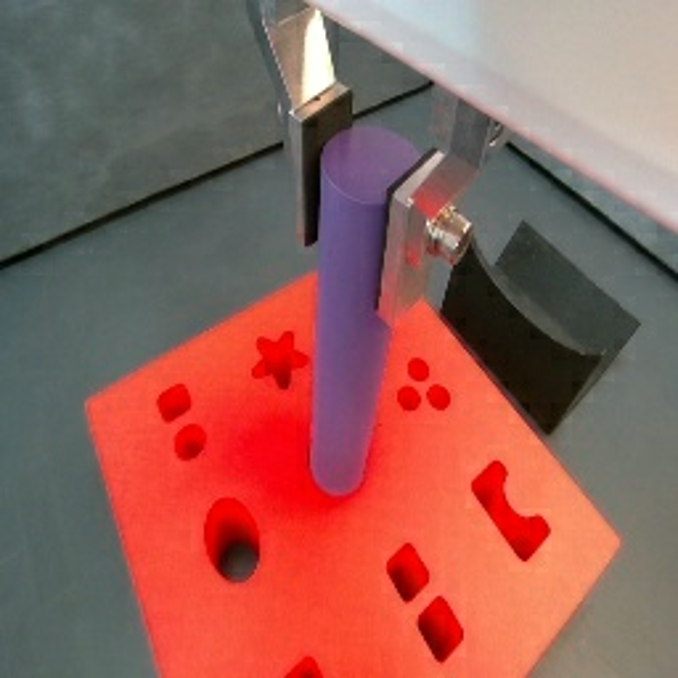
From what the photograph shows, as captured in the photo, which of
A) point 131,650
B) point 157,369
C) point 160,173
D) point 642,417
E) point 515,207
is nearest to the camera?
point 131,650

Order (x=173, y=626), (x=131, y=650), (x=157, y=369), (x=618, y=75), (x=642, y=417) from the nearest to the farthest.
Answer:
(x=618, y=75) < (x=173, y=626) < (x=131, y=650) < (x=157, y=369) < (x=642, y=417)

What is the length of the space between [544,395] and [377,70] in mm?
394

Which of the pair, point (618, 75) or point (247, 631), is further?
point (247, 631)

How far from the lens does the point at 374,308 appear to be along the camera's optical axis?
5.76 inches

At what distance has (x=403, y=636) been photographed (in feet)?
0.662

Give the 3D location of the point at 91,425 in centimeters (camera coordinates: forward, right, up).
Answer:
(24.8, -14.5, -3.8)

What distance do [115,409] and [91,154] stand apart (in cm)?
24.2

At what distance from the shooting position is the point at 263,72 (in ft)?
1.557

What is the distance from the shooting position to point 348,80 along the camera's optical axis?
1.733ft

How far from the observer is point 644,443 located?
1.054 ft

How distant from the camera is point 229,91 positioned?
0.458m

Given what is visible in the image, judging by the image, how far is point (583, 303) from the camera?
0.363 metres

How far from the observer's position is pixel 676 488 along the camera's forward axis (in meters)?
0.303

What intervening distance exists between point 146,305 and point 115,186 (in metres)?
0.117

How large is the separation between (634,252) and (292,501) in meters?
0.428

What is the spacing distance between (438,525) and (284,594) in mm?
88

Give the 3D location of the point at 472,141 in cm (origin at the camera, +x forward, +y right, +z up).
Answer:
(10.2, 3.5, 3.7)

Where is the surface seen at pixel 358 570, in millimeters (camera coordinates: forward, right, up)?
(216, 15, -90)

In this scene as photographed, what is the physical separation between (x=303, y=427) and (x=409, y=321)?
0.334 ft

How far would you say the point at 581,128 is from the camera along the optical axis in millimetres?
61

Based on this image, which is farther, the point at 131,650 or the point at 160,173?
the point at 160,173

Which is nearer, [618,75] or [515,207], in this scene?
[618,75]
